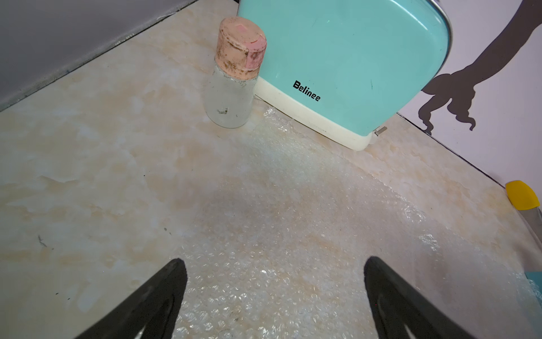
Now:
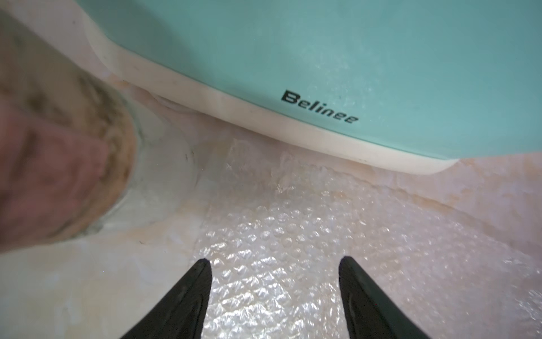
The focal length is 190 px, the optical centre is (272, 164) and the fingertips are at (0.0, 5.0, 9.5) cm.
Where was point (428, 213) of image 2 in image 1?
[359, 175]
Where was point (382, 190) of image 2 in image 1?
[335, 156]
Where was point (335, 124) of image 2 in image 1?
[311, 102]
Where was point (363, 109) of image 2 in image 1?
[324, 91]
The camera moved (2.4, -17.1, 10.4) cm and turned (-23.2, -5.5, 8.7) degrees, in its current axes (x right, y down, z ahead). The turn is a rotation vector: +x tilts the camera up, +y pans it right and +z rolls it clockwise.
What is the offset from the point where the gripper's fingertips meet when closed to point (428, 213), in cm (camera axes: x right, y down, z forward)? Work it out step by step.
In image 1: (359, 175)
Lens distortion: small
With the camera's turn undone = (359, 175) rotated by (23.2, 5.5, -8.7) degrees = (385, 77)
Disparity in y = 77 - 213 = -136 px
Pixels from centre = 77 - 164 = -87 px
Depth = (focal length × move down - pixels from centre × move ahead) / disparity = (190 × (-17.1) - (-87) × 10.4) / (-136) = (-3249 - (-904.8)) / (-136) = -2344.2 / (-136) = 17.2 cm
Right of the camera ≈ 14.2 cm
Down from the camera ≈ 4.3 cm
From the fingertips = (right, down, depth) - fingertips = (14.2, 4.3, 17.2) - (0.0, 5.0, 9.5) = (14.2, -0.7, 7.7) cm
Between the fingers? no
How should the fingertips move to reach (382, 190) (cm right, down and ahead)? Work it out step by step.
In image 1: (335, 156)
Lens distortion: small
With the camera's turn undone = (335, 156) rotated by (23.2, 5.5, -8.7) degrees = (357, 58)
Disparity in y = 58 - 190 = -132 px
Pixels from centre = 58 - 164 = -106 px
Depth = (focal length × move down - pixels from centre × move ahead) / disparity = (190 × (-17.1) - (-106) × 10.4) / (-132) = (-3249 - (-1102.4)) / (-132) = -2146.6 / (-132) = 16.3 cm
Right of the camera = (x - centre x) × depth / focal length = (382 - 272) × 16.3 / 190 = 9.4 cm
Down from the camera = (y - centre y) × depth / focal length = (190 - 164) × 16.3 / 190 = 2.2 cm
From the fingertips = (right, down, depth) - fingertips = (9.4, 2.2, 16.3) - (0.0, 5.0, 9.5) = (9.4, -2.8, 6.8) cm
Between the fingers? no
